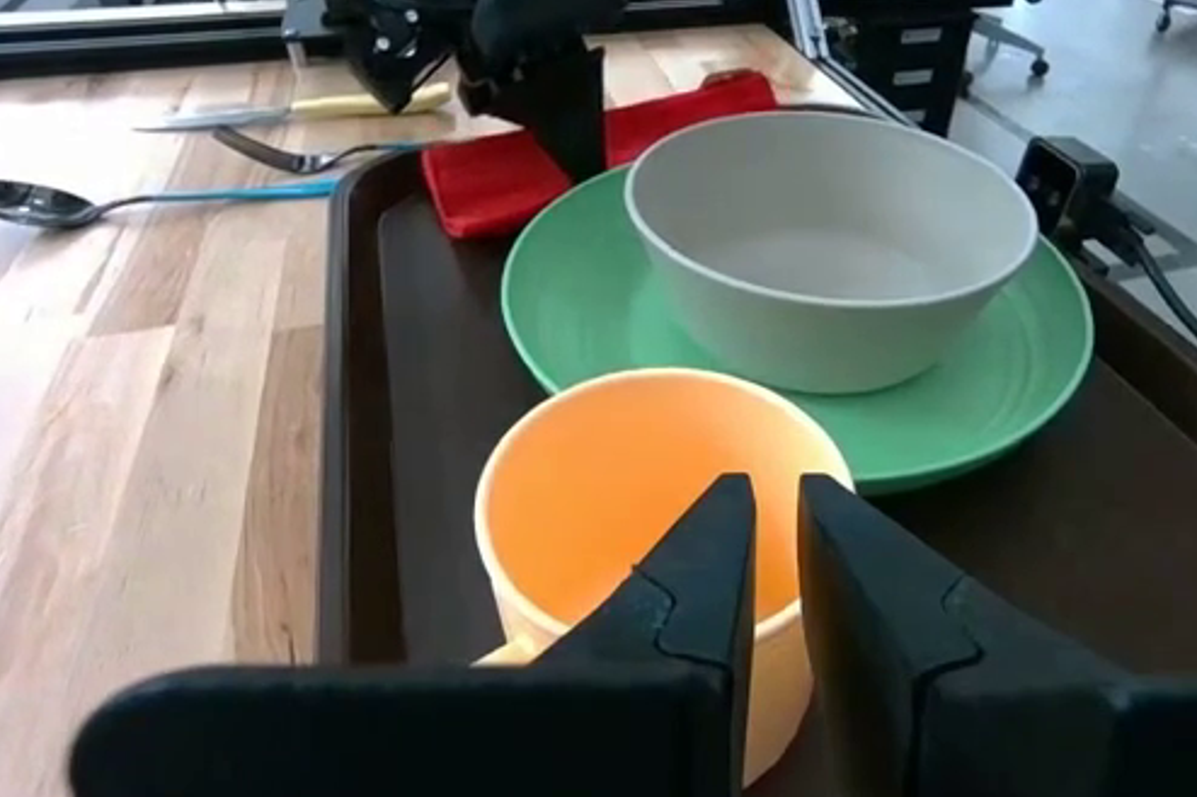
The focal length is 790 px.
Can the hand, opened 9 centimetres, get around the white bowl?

no

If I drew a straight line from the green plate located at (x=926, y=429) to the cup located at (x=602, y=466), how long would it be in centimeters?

Just about 15.9 centimetres.

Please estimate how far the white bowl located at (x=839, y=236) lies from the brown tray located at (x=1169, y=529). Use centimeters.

It's about 20.8 centimetres.

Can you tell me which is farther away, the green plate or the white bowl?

The white bowl is deeper.

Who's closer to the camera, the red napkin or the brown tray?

The brown tray is in front.

